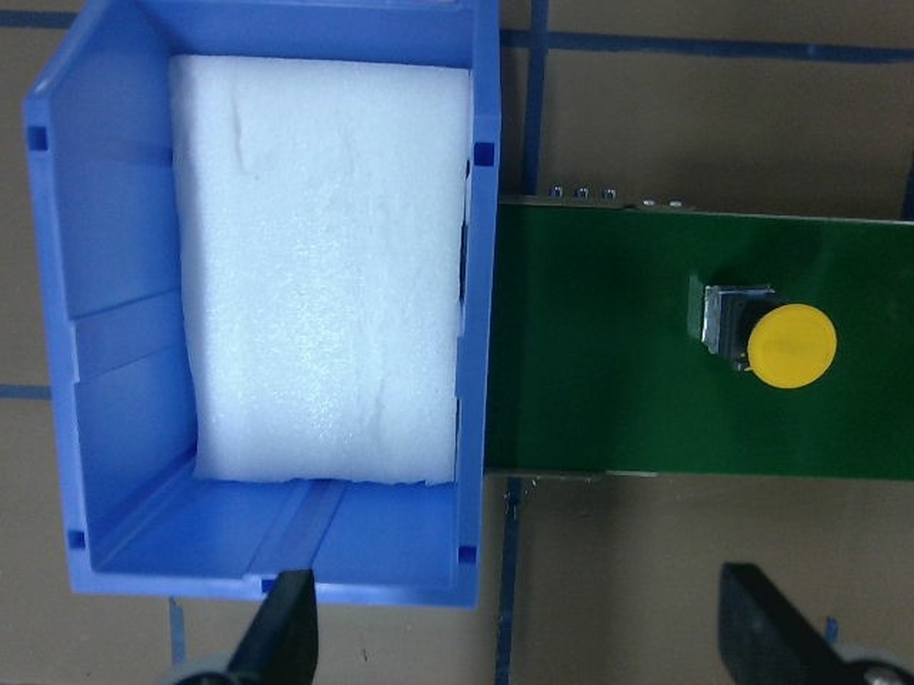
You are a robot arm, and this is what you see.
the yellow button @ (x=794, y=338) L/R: right
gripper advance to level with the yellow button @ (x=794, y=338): 143 millimetres
